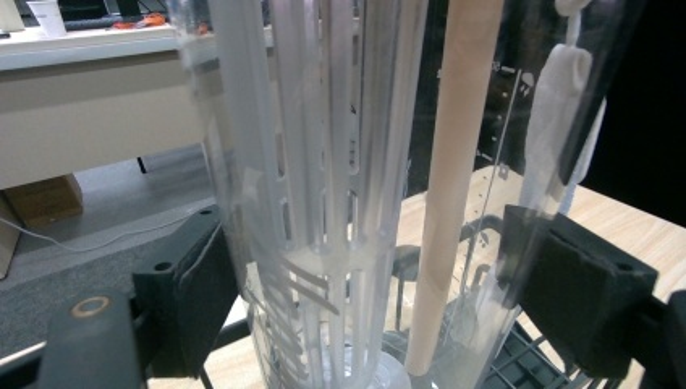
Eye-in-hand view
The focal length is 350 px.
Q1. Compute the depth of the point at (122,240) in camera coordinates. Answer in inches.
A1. About 56.1 in.

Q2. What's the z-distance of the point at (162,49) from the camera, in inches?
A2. About 47.5 in.

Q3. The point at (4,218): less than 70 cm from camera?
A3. No.

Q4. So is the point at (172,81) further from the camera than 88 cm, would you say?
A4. Yes.

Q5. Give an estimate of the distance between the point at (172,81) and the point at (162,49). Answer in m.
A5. About 0.122 m.

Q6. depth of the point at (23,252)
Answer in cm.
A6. About 137.7 cm.

